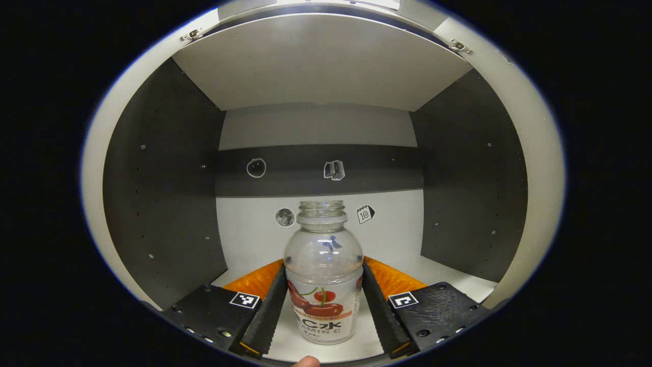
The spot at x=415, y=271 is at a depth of 279mm.
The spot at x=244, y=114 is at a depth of 299mm.
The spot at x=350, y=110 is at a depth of 331mm.
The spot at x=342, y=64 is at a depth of 196mm.
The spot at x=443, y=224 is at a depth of 274mm.
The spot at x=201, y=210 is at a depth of 229mm.
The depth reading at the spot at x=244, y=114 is 299mm.
